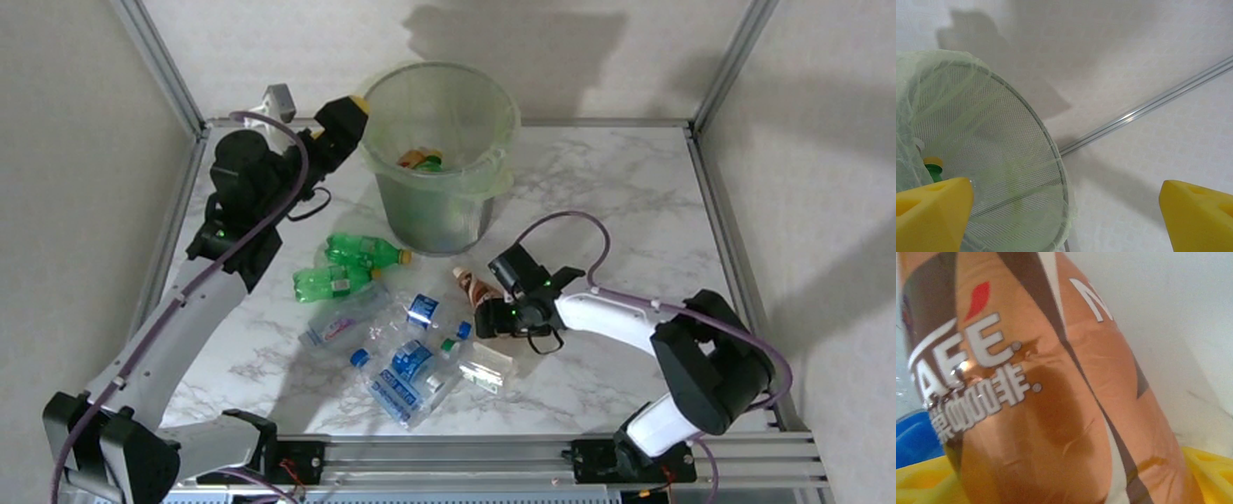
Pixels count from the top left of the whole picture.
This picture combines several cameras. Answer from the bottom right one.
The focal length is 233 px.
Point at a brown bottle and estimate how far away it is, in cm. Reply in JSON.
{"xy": [1043, 390], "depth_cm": 5.3}
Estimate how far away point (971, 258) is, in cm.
5.4
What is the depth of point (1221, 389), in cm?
8.8
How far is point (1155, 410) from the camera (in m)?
0.065
